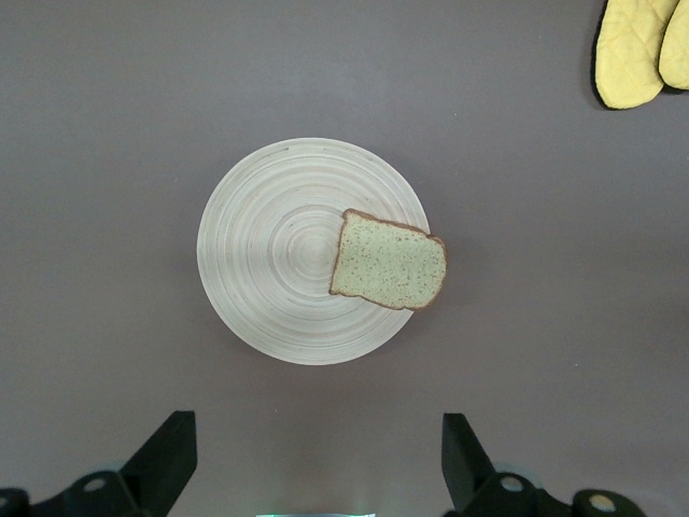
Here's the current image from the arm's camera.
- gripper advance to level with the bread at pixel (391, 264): 37.2 centimeters
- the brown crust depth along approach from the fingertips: 37.9 centimeters
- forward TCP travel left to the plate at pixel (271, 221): 39.2 centimeters
